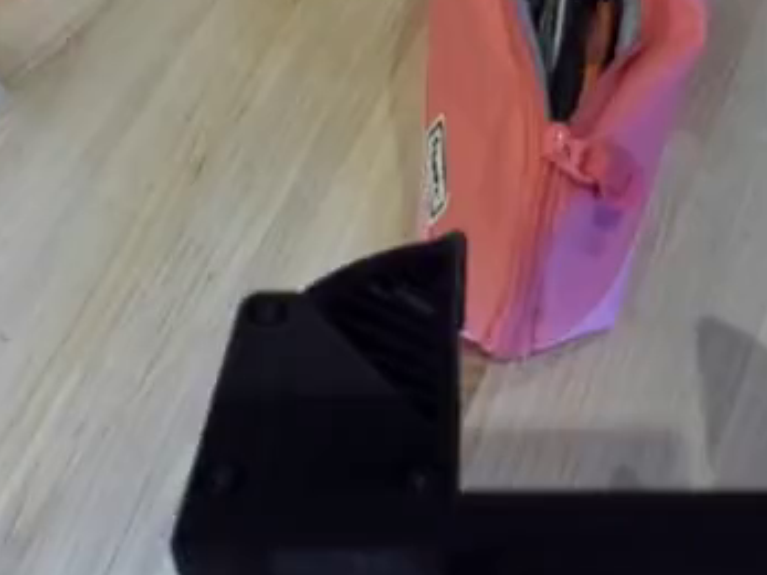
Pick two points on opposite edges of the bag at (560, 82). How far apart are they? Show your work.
Real span ≈ 9.1 cm
Edge pixels: (429, 78), (681, 86)
Span in pixels = √((681 - 429)² + (86 - 78)²) = 252 px
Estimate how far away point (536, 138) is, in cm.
24.6
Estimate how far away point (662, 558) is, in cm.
8.7
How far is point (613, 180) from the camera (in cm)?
25.1
